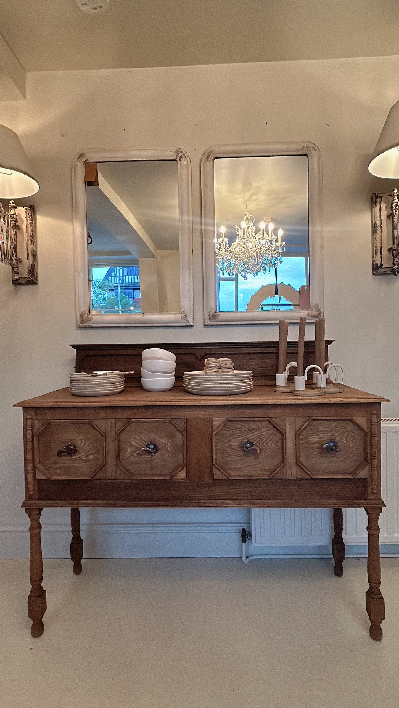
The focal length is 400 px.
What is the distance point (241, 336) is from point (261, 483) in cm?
89

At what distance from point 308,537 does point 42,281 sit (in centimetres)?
203

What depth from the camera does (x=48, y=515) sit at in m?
2.30

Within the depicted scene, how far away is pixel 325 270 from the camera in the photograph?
224cm

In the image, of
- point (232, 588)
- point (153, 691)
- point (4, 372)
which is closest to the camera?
point (153, 691)

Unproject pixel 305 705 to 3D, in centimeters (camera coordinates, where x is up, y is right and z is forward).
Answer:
(-116, 35, 133)

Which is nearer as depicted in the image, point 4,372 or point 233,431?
point 233,431

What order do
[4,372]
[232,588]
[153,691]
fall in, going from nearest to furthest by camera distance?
[153,691], [232,588], [4,372]

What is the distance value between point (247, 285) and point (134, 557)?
1657mm

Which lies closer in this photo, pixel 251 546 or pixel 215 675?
pixel 215 675

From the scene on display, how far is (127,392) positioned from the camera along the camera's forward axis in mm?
1884

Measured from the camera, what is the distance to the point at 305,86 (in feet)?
7.30

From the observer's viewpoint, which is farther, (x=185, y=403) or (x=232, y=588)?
(x=232, y=588)

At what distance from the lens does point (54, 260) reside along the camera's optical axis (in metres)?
2.29

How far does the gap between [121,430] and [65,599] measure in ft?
3.14

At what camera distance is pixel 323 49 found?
7.03 ft

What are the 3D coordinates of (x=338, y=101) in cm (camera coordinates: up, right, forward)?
(139, 77, 222)

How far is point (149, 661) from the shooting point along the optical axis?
1525mm

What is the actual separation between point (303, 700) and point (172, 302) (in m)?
1.77

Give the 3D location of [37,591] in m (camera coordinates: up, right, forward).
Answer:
(-0.99, -0.68, 1.68)

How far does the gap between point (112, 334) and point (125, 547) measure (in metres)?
1.21

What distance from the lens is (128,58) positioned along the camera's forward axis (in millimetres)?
2168

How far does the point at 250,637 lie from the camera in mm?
1638
